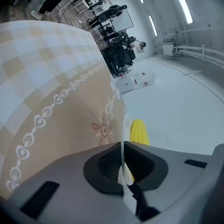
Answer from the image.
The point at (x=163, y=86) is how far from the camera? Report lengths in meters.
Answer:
1.011
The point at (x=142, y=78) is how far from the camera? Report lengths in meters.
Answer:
1.204
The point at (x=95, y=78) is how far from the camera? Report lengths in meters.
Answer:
0.240
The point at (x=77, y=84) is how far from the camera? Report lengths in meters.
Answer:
0.159
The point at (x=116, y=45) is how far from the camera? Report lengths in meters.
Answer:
0.805
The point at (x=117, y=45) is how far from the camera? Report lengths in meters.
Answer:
0.800
